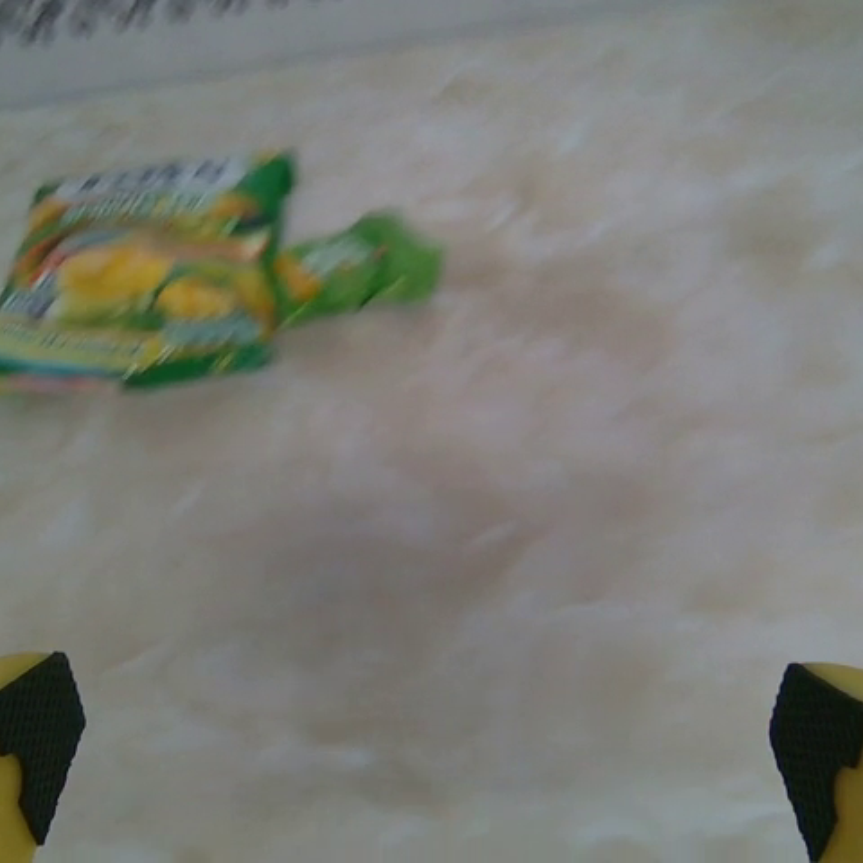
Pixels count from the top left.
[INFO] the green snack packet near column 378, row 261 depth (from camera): 0.31 metres
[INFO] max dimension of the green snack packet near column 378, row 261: 0.07 metres
